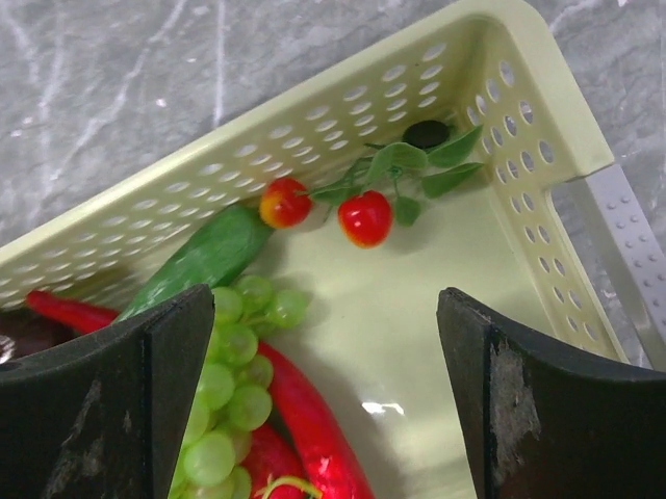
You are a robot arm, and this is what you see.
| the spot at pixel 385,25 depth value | 0.209 meters. |
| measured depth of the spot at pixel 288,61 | 0.216 meters. |
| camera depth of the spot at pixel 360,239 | 0.175 meters. |
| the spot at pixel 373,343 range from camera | 0.212 meters. |
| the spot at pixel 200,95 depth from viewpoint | 0.223 meters. |
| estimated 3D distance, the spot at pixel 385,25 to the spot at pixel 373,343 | 0.164 meters. |
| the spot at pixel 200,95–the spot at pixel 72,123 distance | 0.080 meters. |
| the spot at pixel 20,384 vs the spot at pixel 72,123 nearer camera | The spot at pixel 20,384. |
